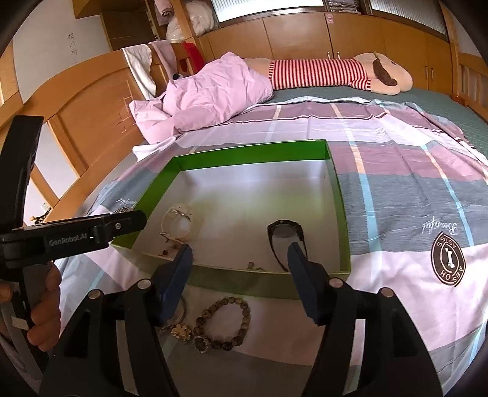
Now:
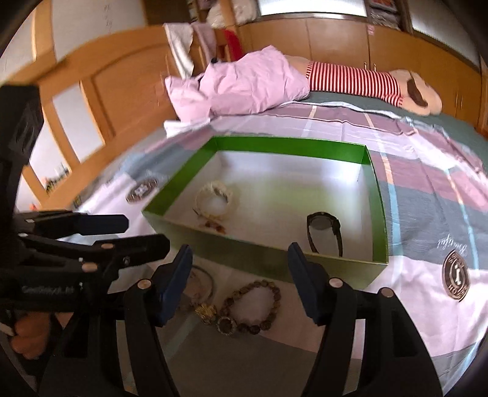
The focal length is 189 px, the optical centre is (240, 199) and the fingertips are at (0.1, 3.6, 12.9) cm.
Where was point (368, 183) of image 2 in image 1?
[331, 180]
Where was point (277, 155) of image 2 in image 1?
[239, 165]
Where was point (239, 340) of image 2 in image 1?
[214, 357]
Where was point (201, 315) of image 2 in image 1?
[176, 336]
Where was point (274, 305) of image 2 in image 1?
[243, 321]
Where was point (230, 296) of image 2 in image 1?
[201, 315]
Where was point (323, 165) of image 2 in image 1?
[285, 167]
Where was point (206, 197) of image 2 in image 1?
[171, 220]
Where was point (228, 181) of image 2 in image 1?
[193, 199]
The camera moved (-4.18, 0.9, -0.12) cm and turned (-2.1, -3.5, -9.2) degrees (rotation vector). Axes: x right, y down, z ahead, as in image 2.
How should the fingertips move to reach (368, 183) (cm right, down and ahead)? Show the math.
Match in image 1: (331, 180)
Lens distortion: too large to triangulate
Estimated depth ~ 20.9 cm
Right of the camera ~ 17.1 cm
Down from the camera ~ -2.0 cm
Offset = (right, down, depth) - fingertips = (17.1, -2.0, 20.9) - (0.1, 3.6, 12.9) = (17.0, -5.6, 8.0) cm
Is that point where the fingertips would close? no
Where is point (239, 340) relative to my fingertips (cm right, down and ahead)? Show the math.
Match in image 1: (214, 357)
Lens distortion: too large to triangulate
Estimated depth ~ 15.1 cm
Right of the camera ~ -0.1 cm
Down from the camera ~ 14.2 cm
Offset = (right, down, depth) - fingertips = (-0.1, 14.2, 15.1) - (0.1, 3.6, 12.9) = (-0.2, 10.6, 2.2) cm
Is that point where the fingertips would close? no
